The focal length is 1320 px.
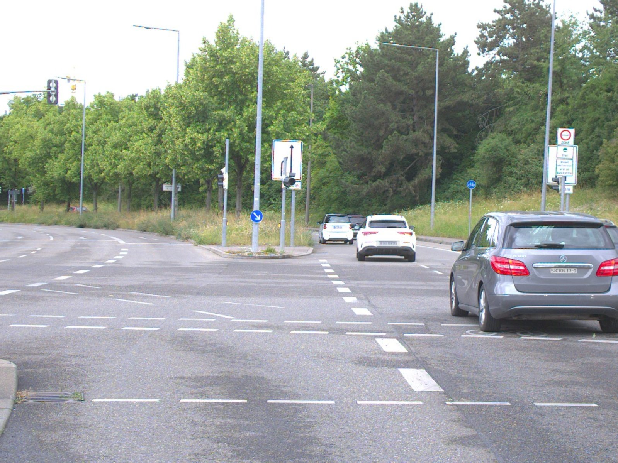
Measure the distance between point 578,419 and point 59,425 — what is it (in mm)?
3735

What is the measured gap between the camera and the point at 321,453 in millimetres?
8222

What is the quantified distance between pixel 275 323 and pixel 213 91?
45.8 m

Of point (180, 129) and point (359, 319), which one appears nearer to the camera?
point (359, 319)

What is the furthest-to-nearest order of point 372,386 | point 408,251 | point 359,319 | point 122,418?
point 408,251 → point 359,319 → point 372,386 → point 122,418

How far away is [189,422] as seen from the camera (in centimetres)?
933

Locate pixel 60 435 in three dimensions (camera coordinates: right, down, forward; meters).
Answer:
(-1.65, 1.35, 8.81)

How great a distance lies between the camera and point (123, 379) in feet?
37.7

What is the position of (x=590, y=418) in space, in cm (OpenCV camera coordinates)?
(208, 137, 977)

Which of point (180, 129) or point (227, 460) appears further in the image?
point (180, 129)

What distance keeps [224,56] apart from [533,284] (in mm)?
48466

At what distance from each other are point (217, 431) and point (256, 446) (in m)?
0.66

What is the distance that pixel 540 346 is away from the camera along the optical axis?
1513cm

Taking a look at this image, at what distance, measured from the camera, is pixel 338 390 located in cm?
1110

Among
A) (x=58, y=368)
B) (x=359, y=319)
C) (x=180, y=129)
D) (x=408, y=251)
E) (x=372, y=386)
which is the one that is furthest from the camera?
(x=180, y=129)

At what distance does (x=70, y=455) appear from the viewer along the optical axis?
26.7 feet

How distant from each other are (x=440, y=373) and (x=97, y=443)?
4.52m

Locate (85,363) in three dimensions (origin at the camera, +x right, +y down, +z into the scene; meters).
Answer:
(-2.12, 1.25, 12.57)

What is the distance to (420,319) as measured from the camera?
1871 cm

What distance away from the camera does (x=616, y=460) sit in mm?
8082

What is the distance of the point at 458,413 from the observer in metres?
9.80

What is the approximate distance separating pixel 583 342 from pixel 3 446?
8.96m

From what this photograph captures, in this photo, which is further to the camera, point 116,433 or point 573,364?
point 573,364
